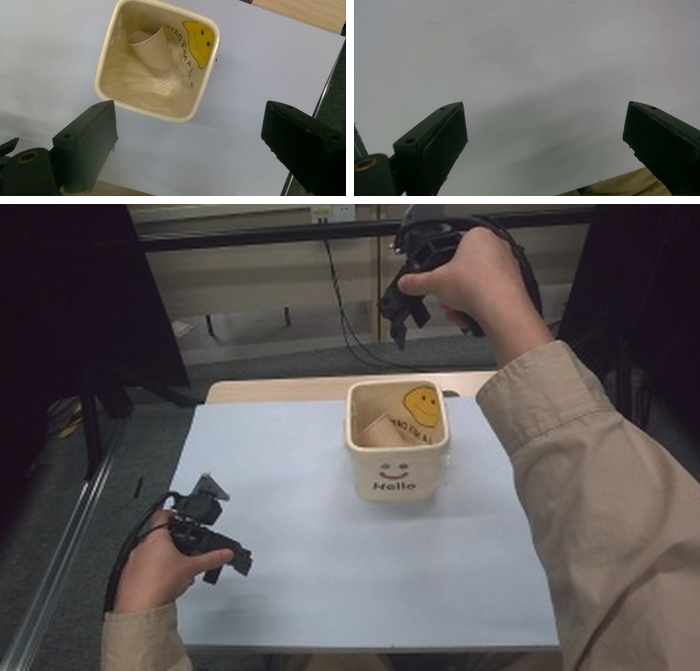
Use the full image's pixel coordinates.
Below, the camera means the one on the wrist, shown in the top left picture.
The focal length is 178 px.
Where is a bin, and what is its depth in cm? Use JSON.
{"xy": [125, 81], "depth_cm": 37.1}
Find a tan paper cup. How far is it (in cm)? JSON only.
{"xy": [153, 51], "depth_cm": 33.4}
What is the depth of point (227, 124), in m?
0.42
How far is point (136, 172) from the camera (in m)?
0.43
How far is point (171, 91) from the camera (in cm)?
38.7
